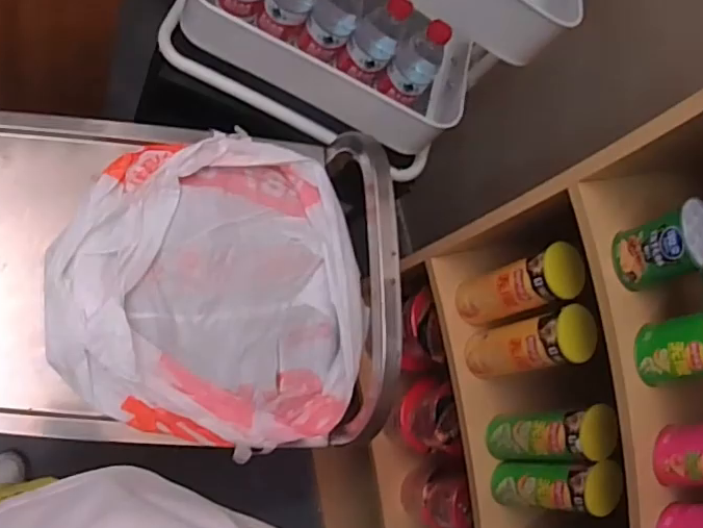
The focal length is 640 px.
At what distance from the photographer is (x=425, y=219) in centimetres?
182.9

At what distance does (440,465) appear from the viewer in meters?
1.081

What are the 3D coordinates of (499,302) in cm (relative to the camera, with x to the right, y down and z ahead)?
(20.2, 5.0, 84.6)

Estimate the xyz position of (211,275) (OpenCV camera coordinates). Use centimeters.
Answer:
(-16.8, 1.4, 75.3)

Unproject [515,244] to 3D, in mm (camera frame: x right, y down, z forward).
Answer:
(224, -25, 844)

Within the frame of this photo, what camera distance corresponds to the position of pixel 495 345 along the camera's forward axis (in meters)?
0.849

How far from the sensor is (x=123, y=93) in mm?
944

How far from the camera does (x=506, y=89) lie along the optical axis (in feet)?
4.083

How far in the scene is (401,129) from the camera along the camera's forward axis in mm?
877

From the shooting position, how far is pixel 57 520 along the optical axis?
38.8cm

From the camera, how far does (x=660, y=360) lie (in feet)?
1.990

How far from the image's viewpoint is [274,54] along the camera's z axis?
798 millimetres
